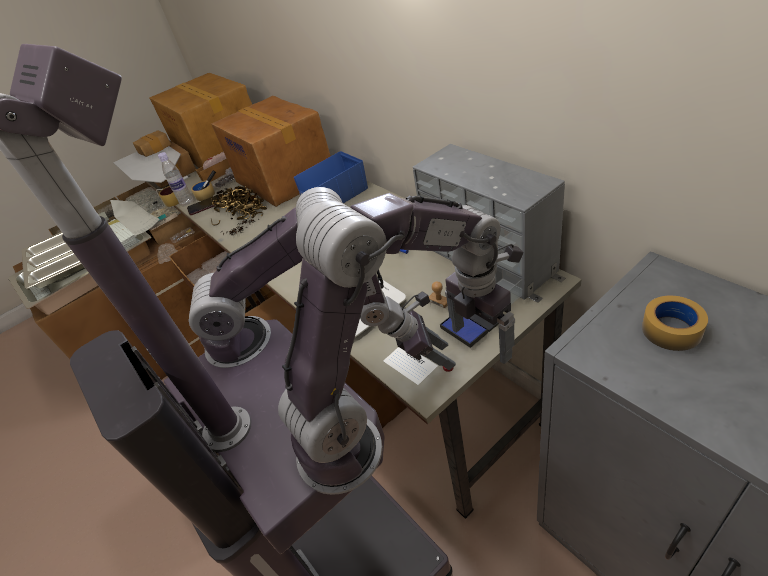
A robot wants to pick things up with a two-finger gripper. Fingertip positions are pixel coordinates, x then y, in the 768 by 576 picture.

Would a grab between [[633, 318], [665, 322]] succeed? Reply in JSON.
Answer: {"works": true}

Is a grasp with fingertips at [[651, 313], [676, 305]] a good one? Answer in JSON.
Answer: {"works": false, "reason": "finger_hits_object"}

